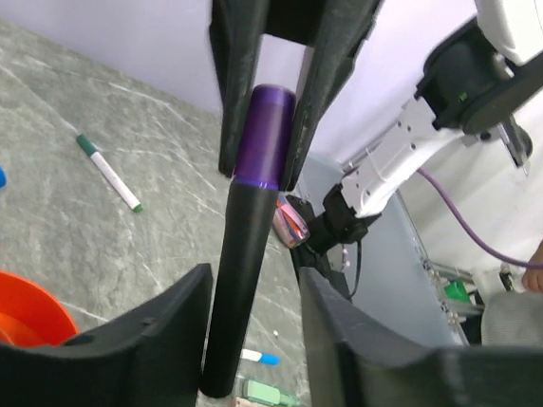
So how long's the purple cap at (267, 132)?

It measures roughly 31 mm.

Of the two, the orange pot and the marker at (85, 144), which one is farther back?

Farther: the marker

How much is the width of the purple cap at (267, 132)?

Maybe 15 mm.

